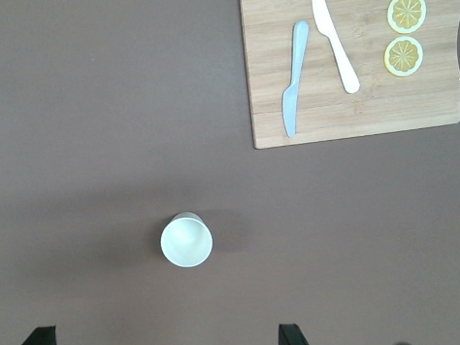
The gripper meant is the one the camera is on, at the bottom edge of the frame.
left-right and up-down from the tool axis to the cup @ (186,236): 1 cm right, 5 cm down
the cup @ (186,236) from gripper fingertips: 40 cm
